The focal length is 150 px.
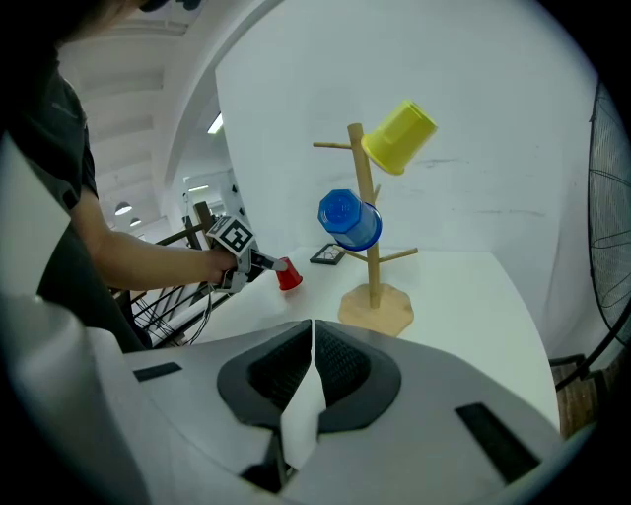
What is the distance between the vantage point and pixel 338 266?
50.1 centimetres

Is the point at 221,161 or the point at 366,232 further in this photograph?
the point at 221,161

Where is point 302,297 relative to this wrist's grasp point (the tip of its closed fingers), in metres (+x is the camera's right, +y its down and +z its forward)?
(-0.030, 0.079, 0.293)

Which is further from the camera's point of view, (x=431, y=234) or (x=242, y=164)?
(x=242, y=164)

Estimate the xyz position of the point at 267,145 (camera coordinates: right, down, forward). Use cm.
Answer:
(-22.9, -50.1, 60.9)

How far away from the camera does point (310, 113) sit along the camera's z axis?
1.469 ft

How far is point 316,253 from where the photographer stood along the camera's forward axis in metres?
0.609

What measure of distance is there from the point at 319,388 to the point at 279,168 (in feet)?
2.530

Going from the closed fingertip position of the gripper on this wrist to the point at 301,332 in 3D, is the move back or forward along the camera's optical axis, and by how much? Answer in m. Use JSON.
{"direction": "back", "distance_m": 0.021}

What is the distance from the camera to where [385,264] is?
1.447 ft

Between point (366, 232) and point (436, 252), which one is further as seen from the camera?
point (436, 252)

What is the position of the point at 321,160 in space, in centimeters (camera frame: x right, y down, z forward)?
(2.4, -34.4, 51.9)

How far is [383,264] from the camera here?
0.444m

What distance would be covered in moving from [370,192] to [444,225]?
0.378m

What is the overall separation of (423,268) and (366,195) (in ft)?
1.040

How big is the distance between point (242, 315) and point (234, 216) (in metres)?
0.274

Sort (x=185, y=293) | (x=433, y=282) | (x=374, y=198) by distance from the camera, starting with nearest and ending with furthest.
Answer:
(x=374, y=198) → (x=433, y=282) → (x=185, y=293)

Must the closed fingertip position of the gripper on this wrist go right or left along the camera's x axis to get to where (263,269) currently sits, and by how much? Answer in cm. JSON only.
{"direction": "left", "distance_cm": 12.1}

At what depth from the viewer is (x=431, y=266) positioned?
36.7 centimetres

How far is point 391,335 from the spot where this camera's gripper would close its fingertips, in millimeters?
211

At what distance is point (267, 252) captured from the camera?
0.976m

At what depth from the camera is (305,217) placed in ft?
2.239

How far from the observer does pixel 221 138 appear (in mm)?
2924

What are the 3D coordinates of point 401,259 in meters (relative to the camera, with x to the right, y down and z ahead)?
(0.279, 0.033, 0.440)

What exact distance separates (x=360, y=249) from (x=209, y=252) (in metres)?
0.292

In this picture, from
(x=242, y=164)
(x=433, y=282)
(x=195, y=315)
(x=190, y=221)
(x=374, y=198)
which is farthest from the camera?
(x=190, y=221)

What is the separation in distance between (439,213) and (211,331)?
757mm
